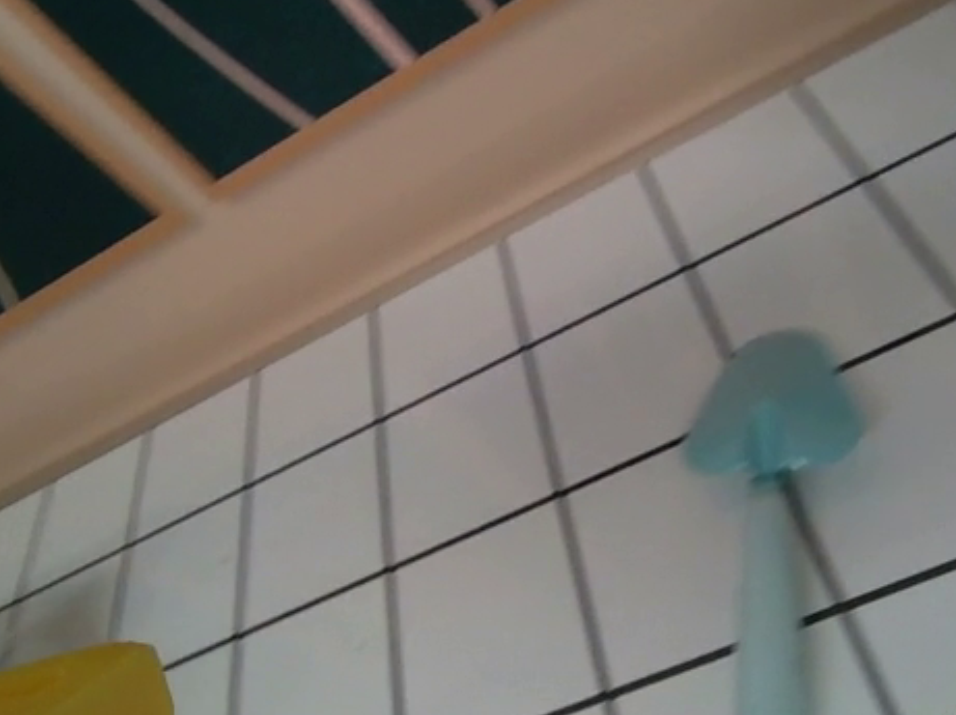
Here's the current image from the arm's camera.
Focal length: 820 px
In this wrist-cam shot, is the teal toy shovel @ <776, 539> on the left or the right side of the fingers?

right

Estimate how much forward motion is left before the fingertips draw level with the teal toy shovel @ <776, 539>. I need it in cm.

18.4

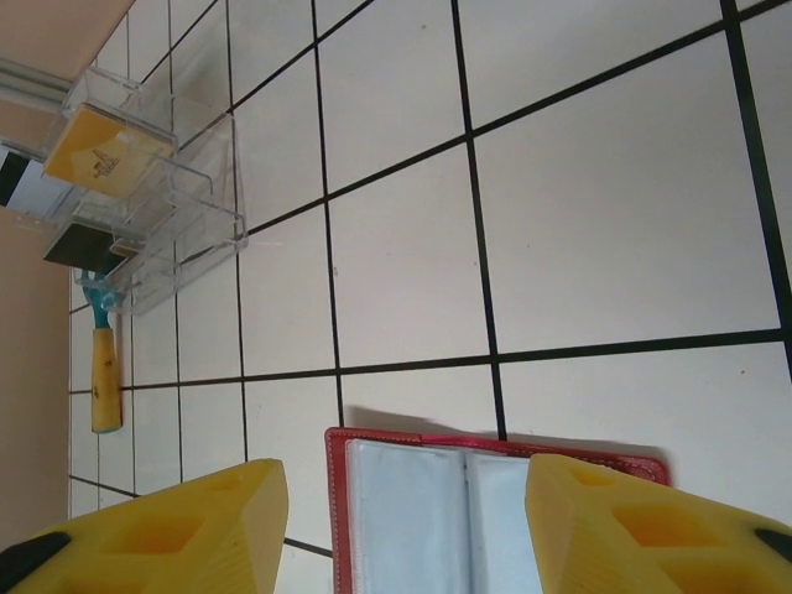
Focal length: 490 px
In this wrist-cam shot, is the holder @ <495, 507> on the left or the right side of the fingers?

right

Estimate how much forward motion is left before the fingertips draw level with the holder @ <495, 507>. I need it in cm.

6.8

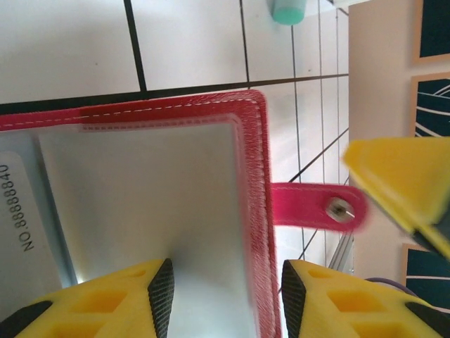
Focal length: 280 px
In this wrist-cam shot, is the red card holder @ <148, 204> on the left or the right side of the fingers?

left

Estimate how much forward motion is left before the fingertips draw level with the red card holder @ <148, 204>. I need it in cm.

0.6

